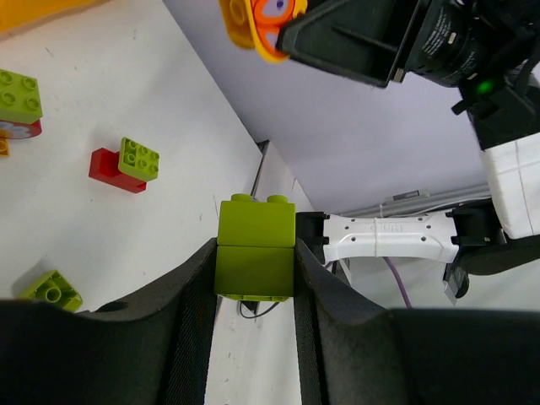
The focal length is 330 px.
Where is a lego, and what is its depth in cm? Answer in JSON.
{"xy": [250, 224], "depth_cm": 13.0}
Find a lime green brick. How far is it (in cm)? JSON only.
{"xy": [19, 92], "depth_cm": 24.7}
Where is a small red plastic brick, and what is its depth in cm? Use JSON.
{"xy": [104, 164], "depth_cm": 36.2}
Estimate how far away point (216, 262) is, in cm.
13.0
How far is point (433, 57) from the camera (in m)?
0.254
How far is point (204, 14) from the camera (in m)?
0.581
